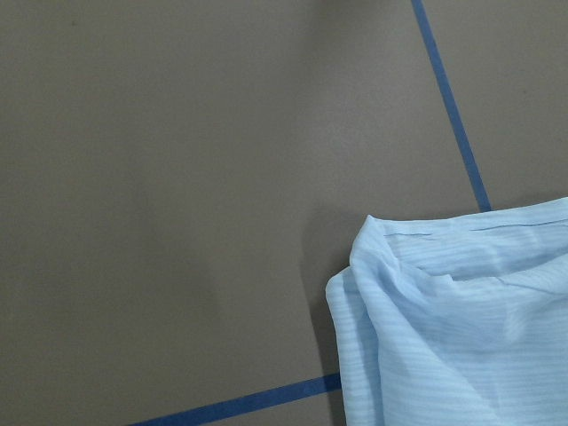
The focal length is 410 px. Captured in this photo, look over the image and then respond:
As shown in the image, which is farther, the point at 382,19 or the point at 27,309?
the point at 382,19

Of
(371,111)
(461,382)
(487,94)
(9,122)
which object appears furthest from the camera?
(487,94)

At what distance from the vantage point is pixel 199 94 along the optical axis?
0.30 meters

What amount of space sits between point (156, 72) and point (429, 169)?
21.9 cm

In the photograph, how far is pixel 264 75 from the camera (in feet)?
1.04

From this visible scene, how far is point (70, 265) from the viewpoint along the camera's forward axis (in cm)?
26.2

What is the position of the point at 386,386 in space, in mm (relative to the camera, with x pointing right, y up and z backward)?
(61, -102, -246)

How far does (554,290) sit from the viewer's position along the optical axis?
0.27 m

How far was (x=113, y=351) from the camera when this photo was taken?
25.3cm

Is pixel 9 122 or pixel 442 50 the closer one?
pixel 9 122

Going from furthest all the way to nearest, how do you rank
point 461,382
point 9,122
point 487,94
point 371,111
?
point 487,94 > point 371,111 > point 9,122 > point 461,382

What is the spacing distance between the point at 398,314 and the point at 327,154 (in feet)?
0.42

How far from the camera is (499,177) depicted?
1.077 feet

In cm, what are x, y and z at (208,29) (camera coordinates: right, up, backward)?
(-5.9, 14.4, -32.0)

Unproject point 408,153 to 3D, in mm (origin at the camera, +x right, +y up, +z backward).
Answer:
(97, 48, -321)

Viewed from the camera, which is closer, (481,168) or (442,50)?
(481,168)

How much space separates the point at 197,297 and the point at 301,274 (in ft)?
0.23

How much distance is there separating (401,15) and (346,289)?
245 millimetres

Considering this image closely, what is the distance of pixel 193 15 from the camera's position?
322mm

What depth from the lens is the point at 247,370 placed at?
26.2 centimetres

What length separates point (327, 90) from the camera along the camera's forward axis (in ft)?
1.06

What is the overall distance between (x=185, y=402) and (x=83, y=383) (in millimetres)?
62

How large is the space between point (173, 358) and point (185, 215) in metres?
0.09
